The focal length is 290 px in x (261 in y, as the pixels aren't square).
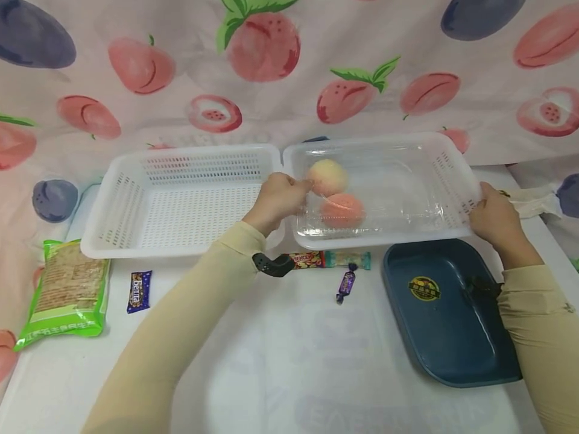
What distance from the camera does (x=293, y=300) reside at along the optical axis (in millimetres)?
526

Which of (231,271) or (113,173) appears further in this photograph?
(113,173)

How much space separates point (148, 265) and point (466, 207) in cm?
62.3

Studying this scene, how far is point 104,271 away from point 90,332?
12.0 centimetres

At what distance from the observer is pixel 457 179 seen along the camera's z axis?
574 mm

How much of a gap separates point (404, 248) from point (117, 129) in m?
0.595

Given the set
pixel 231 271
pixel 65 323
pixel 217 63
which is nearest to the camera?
pixel 231 271

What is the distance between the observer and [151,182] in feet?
2.152

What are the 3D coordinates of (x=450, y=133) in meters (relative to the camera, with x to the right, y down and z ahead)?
(0.337, -0.193, 0.613)

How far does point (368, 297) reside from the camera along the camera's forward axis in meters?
0.526

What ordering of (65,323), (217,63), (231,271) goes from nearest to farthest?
1. (231,271)
2. (217,63)
3. (65,323)

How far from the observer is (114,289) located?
54.4 centimetres

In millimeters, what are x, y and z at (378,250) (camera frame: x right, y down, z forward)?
(175, 73, 569)

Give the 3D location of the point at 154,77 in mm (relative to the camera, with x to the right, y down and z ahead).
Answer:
(-204, -235, 437)

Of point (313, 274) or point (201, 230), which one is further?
point (201, 230)

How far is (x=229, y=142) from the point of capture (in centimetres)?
60.2

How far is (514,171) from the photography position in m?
0.669

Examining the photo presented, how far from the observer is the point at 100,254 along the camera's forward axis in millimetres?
502

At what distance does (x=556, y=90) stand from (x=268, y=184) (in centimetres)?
51.7

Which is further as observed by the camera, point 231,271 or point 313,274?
point 313,274

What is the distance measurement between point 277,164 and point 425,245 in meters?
0.339

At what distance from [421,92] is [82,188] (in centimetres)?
74.2

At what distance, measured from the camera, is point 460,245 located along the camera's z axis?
21.99 inches
